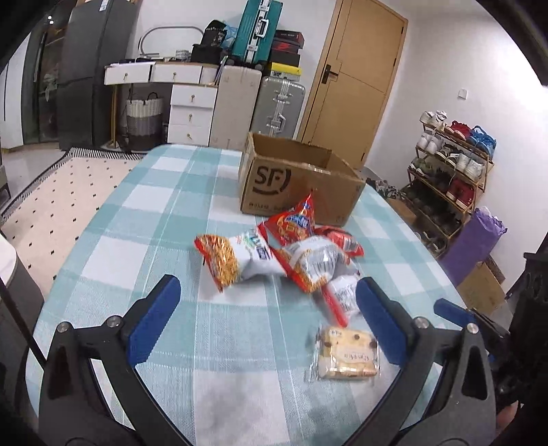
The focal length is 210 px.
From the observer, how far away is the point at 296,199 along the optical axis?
384 millimetres

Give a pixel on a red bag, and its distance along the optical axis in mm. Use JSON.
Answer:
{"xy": [294, 223], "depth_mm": 346}

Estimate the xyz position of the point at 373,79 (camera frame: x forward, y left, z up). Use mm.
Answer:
(2087, -1385, 1797)

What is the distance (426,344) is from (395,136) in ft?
9.666

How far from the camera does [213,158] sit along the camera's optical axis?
2.023 ft

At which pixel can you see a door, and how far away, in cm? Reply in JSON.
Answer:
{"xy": [356, 85], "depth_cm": 213.6}

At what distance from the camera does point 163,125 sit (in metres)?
1.786

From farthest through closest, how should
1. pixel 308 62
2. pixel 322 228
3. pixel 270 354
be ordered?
pixel 308 62
pixel 322 228
pixel 270 354

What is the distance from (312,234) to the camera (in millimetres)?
349

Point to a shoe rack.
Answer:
(449,175)

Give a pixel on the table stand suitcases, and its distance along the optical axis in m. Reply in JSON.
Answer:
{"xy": [260, 100], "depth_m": 1.666}

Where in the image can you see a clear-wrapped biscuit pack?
(346, 353)

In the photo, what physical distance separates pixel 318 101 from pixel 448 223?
196.3 cm

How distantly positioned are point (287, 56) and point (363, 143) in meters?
1.634

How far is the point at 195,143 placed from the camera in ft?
6.031

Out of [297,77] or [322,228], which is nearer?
[322,228]

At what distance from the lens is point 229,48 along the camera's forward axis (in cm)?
143.3

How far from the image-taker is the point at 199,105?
161.4 centimetres

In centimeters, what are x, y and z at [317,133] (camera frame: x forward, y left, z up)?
(247.7, -62.4, 104.2)

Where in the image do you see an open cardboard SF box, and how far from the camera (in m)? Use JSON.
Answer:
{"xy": [298, 181], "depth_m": 0.364}

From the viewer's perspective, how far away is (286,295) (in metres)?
0.279

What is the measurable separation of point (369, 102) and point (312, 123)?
0.887 m
